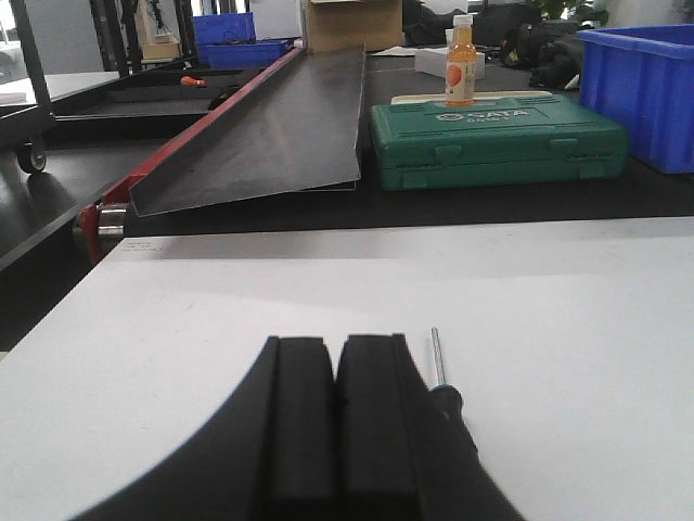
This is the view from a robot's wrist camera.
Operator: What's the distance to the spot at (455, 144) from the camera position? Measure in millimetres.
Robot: Somewhere near 743 millimetres.
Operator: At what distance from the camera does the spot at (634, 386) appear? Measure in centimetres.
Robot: Depth: 43.0 centimetres.
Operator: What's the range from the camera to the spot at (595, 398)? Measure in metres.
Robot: Close to 0.421 metres.
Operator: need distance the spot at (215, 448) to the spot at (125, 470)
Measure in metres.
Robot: Looks like 0.356 metres.
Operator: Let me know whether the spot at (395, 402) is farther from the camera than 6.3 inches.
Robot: no
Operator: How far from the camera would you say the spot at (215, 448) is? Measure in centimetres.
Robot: Its depth is about 8.1 centimetres.
